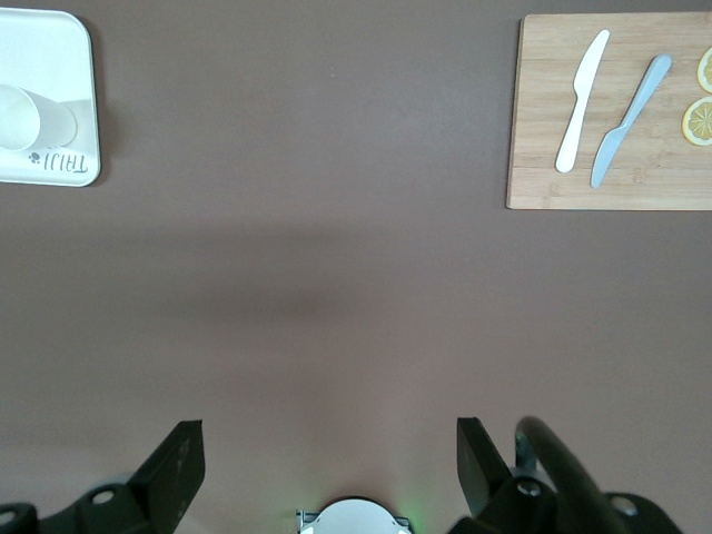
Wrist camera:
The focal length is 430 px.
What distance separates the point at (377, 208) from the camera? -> 59.9 centimeters.
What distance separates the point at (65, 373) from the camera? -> 67.6 centimeters.
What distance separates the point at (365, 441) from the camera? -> 68.5 centimeters.
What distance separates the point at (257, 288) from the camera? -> 63.2 centimeters.
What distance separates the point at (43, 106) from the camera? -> 55.8 centimeters.
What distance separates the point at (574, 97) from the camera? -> 54.9 centimeters.
